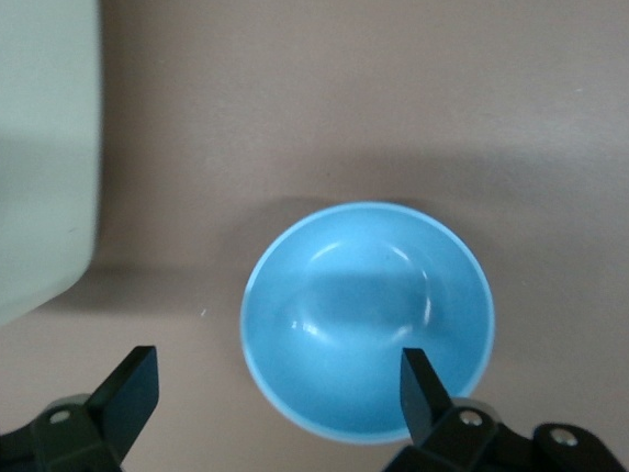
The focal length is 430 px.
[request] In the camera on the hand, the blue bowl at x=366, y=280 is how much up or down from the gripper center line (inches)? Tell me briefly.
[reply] The blue bowl at x=366, y=280 is 0.5 in up.
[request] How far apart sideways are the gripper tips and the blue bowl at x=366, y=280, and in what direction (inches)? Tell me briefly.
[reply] My estimate is 1.9 in to the right.
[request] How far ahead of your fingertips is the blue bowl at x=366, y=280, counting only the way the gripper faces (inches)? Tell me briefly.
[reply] Approximately 4.0 in.
